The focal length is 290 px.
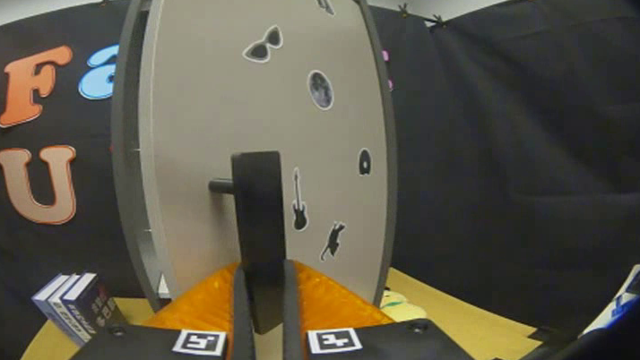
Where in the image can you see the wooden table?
[469, 325]

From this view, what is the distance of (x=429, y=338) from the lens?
74 millimetres

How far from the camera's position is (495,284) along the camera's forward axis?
1009mm

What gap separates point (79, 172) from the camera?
0.622m

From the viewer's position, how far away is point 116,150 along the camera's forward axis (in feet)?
0.966

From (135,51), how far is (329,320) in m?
0.433

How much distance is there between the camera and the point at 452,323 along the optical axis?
26.90 inches

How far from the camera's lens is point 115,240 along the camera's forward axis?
2.215 feet

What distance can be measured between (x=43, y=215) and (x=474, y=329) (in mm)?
1307

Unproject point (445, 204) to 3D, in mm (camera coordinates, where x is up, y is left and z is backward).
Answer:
(-123, -539, -1167)

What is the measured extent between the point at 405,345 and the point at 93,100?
0.948 meters

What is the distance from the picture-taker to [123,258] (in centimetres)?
68.7

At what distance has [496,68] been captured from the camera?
3.352 feet

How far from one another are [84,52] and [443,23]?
5.125 feet

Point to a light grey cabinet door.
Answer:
[244, 129]

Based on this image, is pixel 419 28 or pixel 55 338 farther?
pixel 419 28

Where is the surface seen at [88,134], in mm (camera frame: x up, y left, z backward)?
(143, 650, -634)

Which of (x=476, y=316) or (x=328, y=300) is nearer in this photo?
(x=328, y=300)

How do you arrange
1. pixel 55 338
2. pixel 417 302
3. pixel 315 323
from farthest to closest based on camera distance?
pixel 417 302, pixel 55 338, pixel 315 323

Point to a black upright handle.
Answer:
[258,209]
